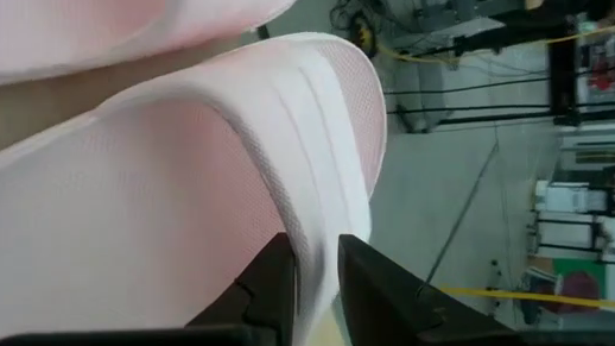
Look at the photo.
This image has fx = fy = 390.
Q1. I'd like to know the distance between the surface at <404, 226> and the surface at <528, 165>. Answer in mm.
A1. 3846 millimeters

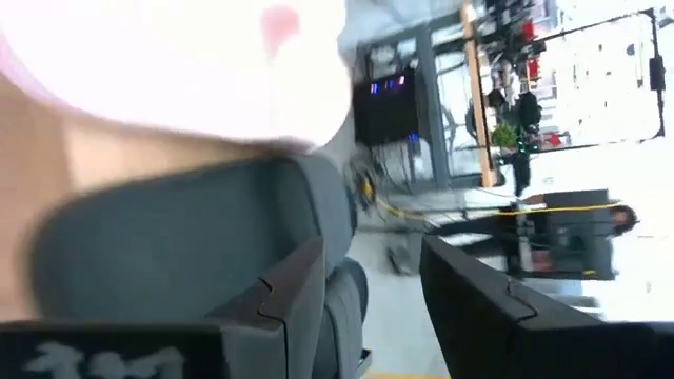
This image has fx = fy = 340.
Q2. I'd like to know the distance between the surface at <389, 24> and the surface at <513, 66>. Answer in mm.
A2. 1261 millimeters

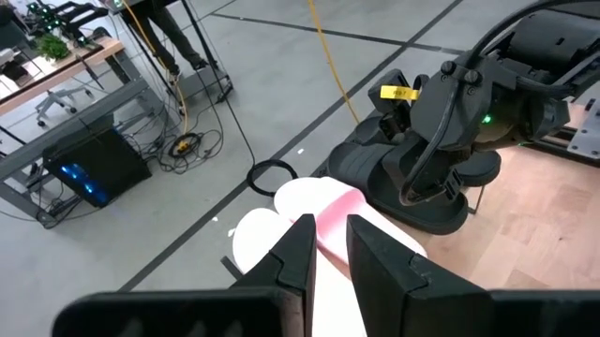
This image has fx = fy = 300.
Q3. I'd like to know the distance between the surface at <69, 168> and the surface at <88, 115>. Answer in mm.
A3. 377 millimeters

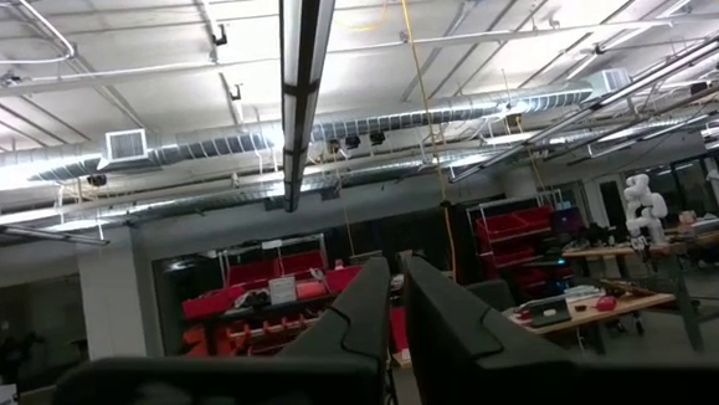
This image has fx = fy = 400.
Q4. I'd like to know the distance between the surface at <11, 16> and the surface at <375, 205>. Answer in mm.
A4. 3924 millimeters

